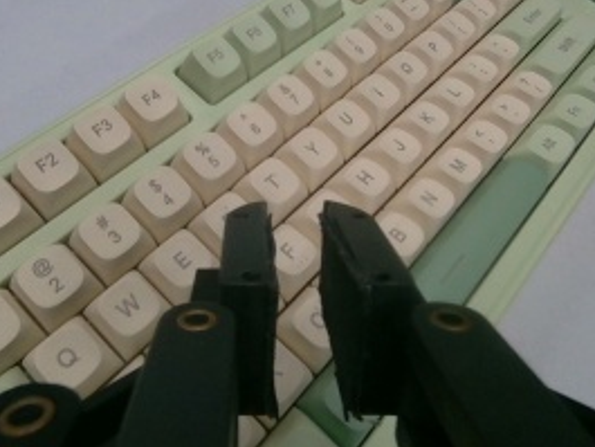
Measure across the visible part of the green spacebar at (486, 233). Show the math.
Physical span ≈ 1.8 cm
Endpoints: (457, 212), (504, 246)
Span in pixels = sqrt((504 - 457)^2 + (246 - 212)^2) = 58 px
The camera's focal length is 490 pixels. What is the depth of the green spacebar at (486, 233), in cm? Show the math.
Depth = focal length * physical span / span in pixels = 490 * 1.8 / 58 = 15.2 cm
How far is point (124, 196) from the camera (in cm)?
14.7
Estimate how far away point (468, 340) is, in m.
0.067
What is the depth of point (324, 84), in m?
0.171
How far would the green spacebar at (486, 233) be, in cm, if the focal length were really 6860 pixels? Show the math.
Depth = focal length * physical span / span in pixels = 6860 * 1.8 / 58 = 212.9 cm
